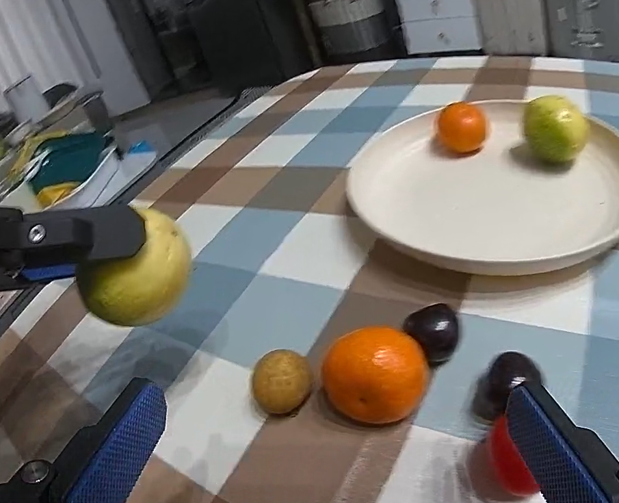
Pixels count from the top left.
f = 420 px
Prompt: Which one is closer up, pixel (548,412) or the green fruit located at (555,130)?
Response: pixel (548,412)

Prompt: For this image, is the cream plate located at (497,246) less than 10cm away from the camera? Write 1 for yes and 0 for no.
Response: 0

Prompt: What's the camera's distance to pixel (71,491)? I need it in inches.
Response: 2.4in

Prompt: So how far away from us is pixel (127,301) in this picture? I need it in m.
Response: 0.145m

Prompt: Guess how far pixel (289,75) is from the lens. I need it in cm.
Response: 217.8cm

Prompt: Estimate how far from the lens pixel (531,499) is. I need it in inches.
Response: 4.6in

